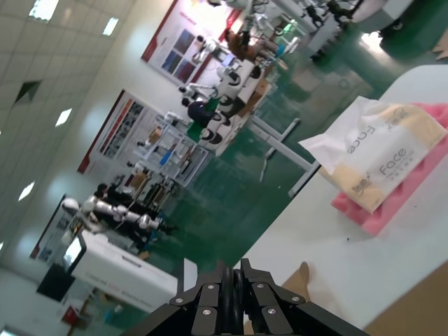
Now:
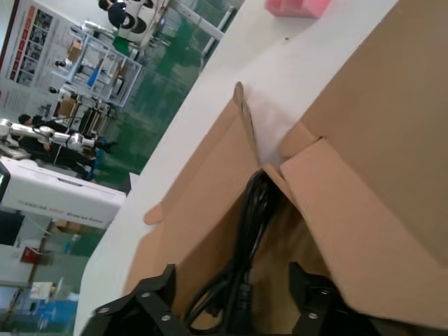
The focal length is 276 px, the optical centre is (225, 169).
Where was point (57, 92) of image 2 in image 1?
[132, 166]
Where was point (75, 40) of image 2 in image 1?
[156, 127]
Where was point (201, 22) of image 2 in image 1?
[269, 139]
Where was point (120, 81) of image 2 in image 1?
[187, 162]
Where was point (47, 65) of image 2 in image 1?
[130, 143]
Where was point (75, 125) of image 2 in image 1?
[141, 196]
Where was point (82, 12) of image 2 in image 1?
[167, 105]
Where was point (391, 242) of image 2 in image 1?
out of view
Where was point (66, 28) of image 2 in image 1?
[152, 116]
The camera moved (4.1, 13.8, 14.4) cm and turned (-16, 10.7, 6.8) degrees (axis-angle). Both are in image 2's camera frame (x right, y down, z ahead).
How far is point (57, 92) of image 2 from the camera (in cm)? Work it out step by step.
In image 1: (132, 166)
Lens distortion: small
Without the rotation = (132, 166) rotated by (16, -10.7, -6.8) degrees = (60, 99)
Parallax in y = 99 − 92 = 7 px, too small to triangulate
Estimated depth ≈ 579.0 cm
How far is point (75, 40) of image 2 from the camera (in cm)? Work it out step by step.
In image 1: (156, 127)
Lens distortion: small
Without the rotation = (156, 127) rotated by (16, -10.7, -6.8) degrees = (78, 49)
Parallax in y = 49 − 40 = 9 px, too small to triangulate
Estimated depth ≈ 548.3 cm
